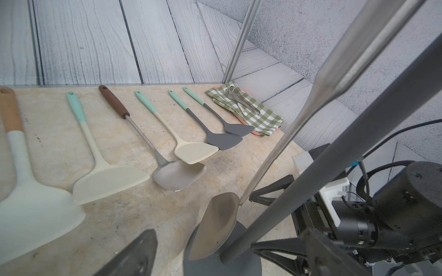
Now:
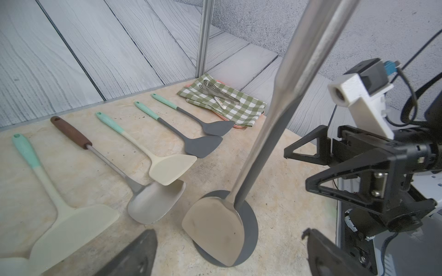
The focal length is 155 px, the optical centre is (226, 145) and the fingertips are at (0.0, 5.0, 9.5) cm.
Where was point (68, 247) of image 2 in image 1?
[101, 192]
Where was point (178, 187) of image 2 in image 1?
[198, 170]
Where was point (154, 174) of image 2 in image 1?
[179, 153]
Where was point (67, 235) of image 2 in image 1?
[101, 183]
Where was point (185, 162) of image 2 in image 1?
[208, 150]
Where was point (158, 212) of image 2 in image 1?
[179, 185]
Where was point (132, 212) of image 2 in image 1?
[157, 179]
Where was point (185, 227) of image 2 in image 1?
[199, 205]
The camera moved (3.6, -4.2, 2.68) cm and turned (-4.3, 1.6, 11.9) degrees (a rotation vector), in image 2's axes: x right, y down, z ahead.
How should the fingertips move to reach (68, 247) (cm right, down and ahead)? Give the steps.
In image 1: (101, 192)
Lens distortion: small, but non-square pixels can throw off triangulation
Estimated depth ≈ 20.9 cm
Right of the camera ≈ -21.4 cm
Down from the camera ≈ 12.8 cm
From the fingertips = (right, down, depth) − fingertips = (-21.4, 12.8, 20.9) − (0.0, 5.0, 9.5) = (-21.4, 7.8, 11.4) cm
Would the fingertips close on that exact spot? no
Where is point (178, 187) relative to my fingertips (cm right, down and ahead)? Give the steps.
In image 1: (198, 170)
Lens distortion: small
Without the rotation = (198, 170) rotated by (4.3, -1.6, -11.9) degrees = (198, 164)
Shift in y = 164 − 187 = -23 px
Pixels from centre = 164 − 145 = 19 px
Depth = (focal length × move down − pixels from centre × move ahead) ÷ shift = (155 × (-4.2) − 19 × 2.68) ÷ (-23) = (-651 − 50.92) ÷ (-23) = -701.92 ÷ (-23) = 30.5 cm
Right of the camera ≈ -9.5 cm
Down from the camera ≈ 7.7 cm
From the fingertips = (right, down, depth) − fingertips = (-9.5, 7.7, 30.5) − (0.0, 5.0, 9.5) = (-9.5, 2.7, 21.0) cm
Would the fingertips close on that exact spot? no
